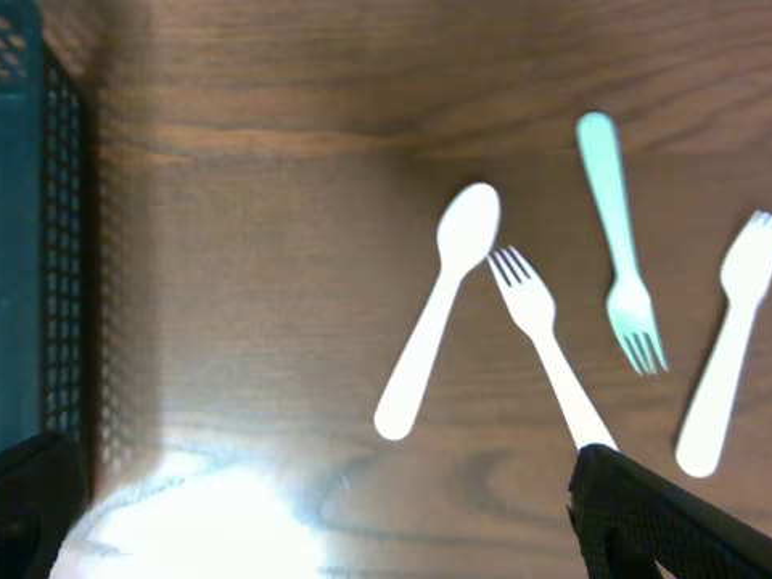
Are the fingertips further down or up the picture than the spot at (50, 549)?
The fingertips are further up in the picture.
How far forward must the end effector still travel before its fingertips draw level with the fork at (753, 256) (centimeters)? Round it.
Roughly 22 centimeters ahead of the tips.
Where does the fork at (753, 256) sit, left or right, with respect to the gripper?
Hmm, right.
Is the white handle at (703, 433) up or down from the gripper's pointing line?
You'd move down.
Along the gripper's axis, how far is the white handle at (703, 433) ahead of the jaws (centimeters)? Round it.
About 17 centimeters along the axis.
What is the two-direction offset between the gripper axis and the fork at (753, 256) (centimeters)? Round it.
The alignment correction needed for the fork at (753, 256) in the gripper frame is 26 centimeters to the right and 4 centimeters down.
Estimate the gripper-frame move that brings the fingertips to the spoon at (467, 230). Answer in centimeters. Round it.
You'd move 9 centimeters to the right, 3 centimeters down and 23 centimeters forward.
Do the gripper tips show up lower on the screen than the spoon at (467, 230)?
Yes.
